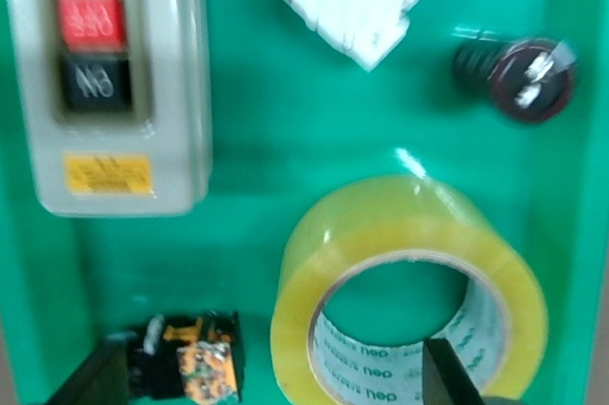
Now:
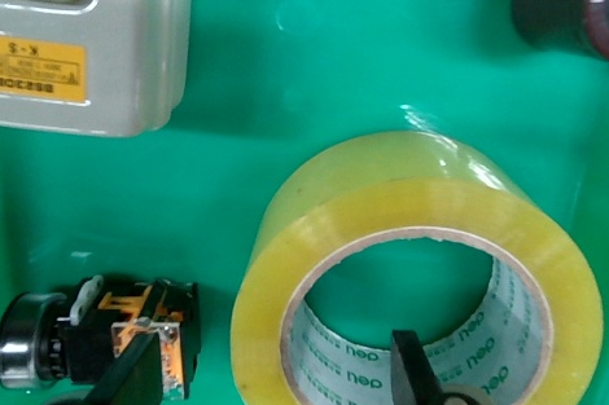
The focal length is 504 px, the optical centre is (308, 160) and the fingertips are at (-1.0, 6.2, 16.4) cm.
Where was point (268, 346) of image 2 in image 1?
[300, 353]
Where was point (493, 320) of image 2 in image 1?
[471, 313]
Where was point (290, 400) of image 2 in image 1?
[321, 391]
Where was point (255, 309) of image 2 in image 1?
[287, 327]
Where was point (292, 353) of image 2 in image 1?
[318, 357]
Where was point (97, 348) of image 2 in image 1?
[168, 370]
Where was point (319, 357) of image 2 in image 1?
[340, 358]
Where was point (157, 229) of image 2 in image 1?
[201, 272]
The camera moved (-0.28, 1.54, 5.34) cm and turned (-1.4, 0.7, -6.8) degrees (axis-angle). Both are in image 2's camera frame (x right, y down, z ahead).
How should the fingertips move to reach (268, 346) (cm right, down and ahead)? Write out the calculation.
Match in image 1: (300, 353)
Lens distortion: small, but the point shifts too little to triangulate reliably
Depth by eye ≈ 15.0 cm
Right of the camera = (x - centre x) * depth / focal length = (268 - 308) * 15.0 / 504 = -1.2 cm
Down from the camera = (y - centre y) * depth / focal length = (346 - 160) * 15.0 / 504 = 5.5 cm
Offset = (right, down, depth) - fingertips = (-1.2, 5.5, 15.0) - (-1.0, 6.2, 16.4) = (-0.2, -0.7, -1.4) cm
Would closing now pinch that exact spot? yes
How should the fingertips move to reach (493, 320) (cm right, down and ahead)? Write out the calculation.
Match in image 1: (471, 313)
Lens distortion: small
Without the rotation = (471, 313) rotated by (1.4, -0.7, 6.8) degrees = (445, 317)
Shift in x = 445 - 493 = -48 px
Pixels from centre = 445 - 308 = 137 px
Depth = (focal length * move right - pixels from centre * move ahead) / shift = (504 * (-0.28) - 137 * 5.34) / (-48) = (-141.12 - 731.58) / (-48) = -872.7 / (-48) = 18.2 cm
Right of the camera = (x - centre x) * depth / focal length = (493 - 308) * 18.2 / 504 = 6.7 cm
Down from the camera = (y - centre y) * depth / focal length = (320 - 160) * 18.2 / 504 = 5.8 cm
Offset = (right, down, depth) - fingertips = (6.7, 5.8, 18.2) - (-1.0, 6.2, 16.4) = (7.7, -0.4, 1.8) cm
Would closing now pinch that exact spot? no
